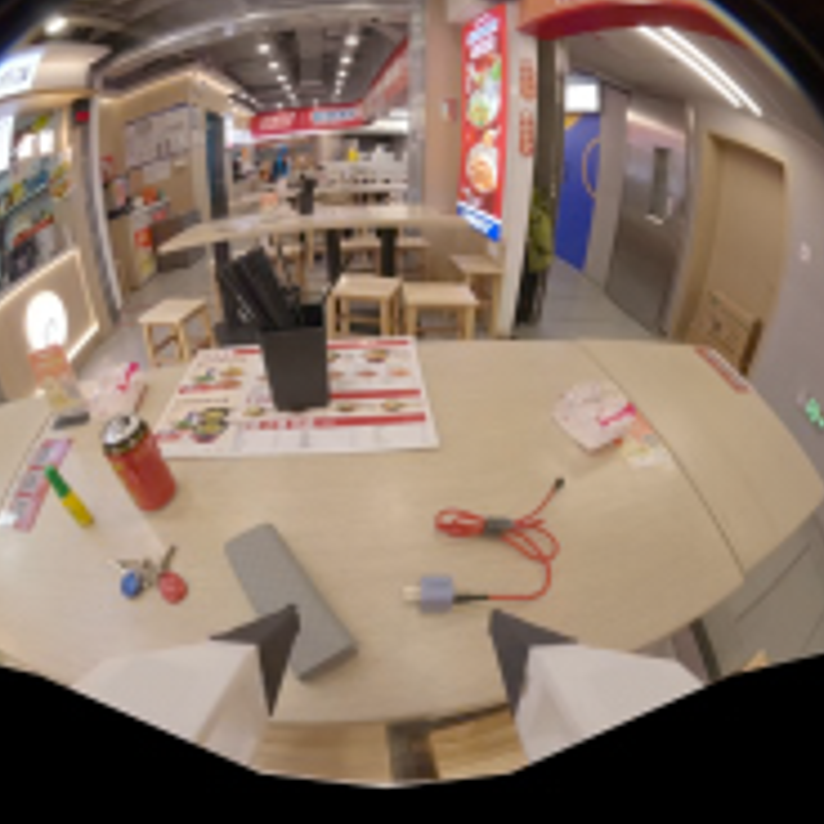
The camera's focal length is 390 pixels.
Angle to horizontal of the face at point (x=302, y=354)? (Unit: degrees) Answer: Roughly 88°.
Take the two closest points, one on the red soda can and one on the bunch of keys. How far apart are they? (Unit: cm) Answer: Roughly 6.7 cm.
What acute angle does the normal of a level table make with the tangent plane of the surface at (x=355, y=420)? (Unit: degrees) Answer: Roughly 89°.
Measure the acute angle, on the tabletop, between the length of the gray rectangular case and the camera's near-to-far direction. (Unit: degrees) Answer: Roughly 42°.
